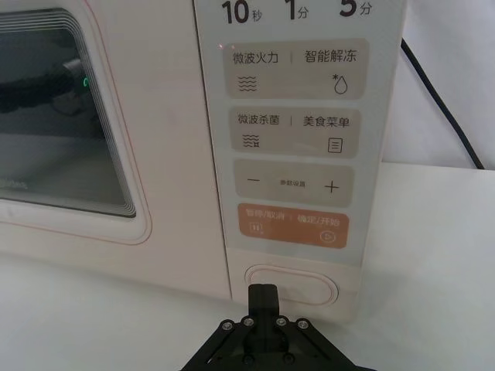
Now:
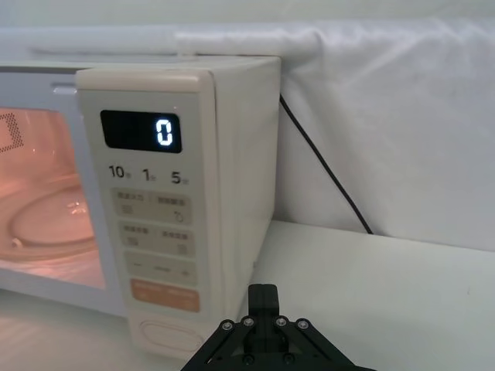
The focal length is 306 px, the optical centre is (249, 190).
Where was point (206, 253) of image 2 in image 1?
[378, 147]
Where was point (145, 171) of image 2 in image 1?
[290, 1]
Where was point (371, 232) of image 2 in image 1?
[482, 167]
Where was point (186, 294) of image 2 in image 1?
[326, 222]
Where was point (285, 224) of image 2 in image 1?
hidden
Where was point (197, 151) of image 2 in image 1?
out of view
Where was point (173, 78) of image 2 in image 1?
out of view
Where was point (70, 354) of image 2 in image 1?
[151, 311]
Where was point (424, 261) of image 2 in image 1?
out of view
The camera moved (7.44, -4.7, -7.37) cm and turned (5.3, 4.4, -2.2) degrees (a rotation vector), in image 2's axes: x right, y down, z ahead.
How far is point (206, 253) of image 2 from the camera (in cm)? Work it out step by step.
In image 1: (378, 147)
Lens distortion: small
Corrected for the turn = (378, 147) rotated by (-5.3, -4.4, 2.2) degrees = (351, 181)
Disparity in x = 351 - 206 = 145 px
Pixels from centre = 351 - 249 = 102 px
Depth = (focal length · move right - pixels from centre · move ahead) / disparity = (306 · 7.44 - 102 · (-7.37)) / 145 = (2276.64 - (-751.74)) / 145 = 3028.38 / 145 = 20.9 cm
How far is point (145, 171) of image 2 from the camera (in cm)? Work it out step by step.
In image 1: (290, 1)
Lens distortion: small
Corrected for the turn = (290, 1) rotated by (-5.3, -4.4, 2.2) degrees = (271, 41)
Disparity in y = 41 - 171 = -130 px
Pixels from centre = 41 - 190 = -149 px
Depth = (focal length · move down - pixels from centre · move ahead) / disparity = (306 · (-4.7) - (-149) · (-7.37)) / (-130) = (-1438.2 - 1098.13) / (-130) = -2536.33 / (-130) = 19.5 cm
